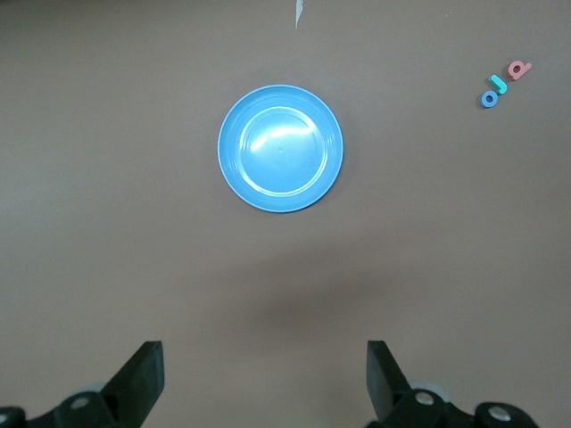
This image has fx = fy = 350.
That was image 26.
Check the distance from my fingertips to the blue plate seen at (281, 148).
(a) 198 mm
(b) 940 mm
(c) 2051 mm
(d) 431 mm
(d) 431 mm
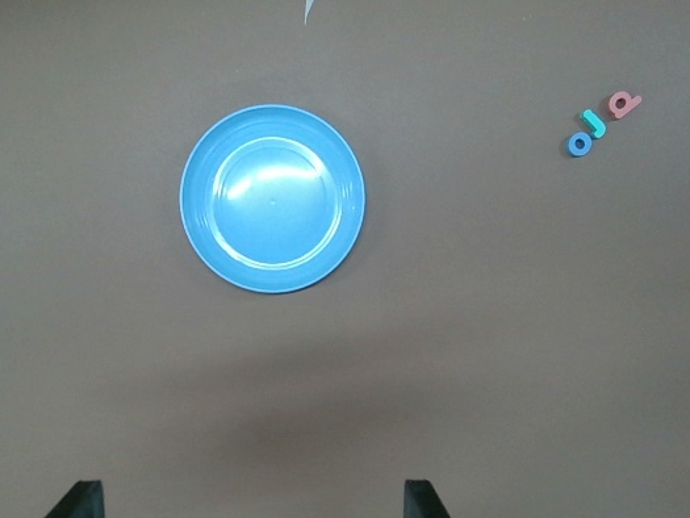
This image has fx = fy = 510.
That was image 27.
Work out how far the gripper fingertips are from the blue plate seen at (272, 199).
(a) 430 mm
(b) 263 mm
(a) 430 mm
